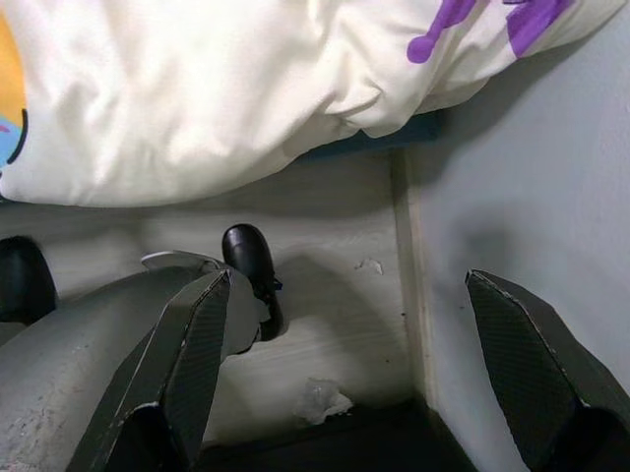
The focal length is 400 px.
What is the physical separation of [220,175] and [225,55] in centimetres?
5.9

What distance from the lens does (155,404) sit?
0.217 ft

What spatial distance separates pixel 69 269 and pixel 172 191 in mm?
499

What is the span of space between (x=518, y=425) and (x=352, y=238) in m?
0.61

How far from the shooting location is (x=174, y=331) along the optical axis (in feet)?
0.27

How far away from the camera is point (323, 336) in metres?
0.71

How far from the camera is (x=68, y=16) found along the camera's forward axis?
7.20 inches

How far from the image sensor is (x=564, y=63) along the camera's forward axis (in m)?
0.29

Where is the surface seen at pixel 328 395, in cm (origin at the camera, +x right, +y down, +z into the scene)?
(2.5, 30.0, 73.0)

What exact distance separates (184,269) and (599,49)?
32.4cm

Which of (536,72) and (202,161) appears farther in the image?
(536,72)

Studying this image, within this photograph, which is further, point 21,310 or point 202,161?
point 21,310

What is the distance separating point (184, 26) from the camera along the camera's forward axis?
0.597 feet

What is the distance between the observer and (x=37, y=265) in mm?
594

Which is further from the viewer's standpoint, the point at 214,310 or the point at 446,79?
the point at 446,79

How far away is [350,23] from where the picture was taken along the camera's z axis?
184 millimetres

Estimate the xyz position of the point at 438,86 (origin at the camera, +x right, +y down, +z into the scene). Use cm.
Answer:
(7.3, -8.6, 23.4)

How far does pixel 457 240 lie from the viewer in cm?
51.5

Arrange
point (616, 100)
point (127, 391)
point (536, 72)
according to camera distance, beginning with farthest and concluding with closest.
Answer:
point (536, 72)
point (616, 100)
point (127, 391)

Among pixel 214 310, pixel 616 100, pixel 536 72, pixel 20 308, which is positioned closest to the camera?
pixel 214 310

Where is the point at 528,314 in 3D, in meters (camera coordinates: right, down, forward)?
(0.046, 0.018, 0.085)

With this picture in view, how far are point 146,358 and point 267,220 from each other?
595 millimetres

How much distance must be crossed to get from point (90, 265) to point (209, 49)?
1.792 feet
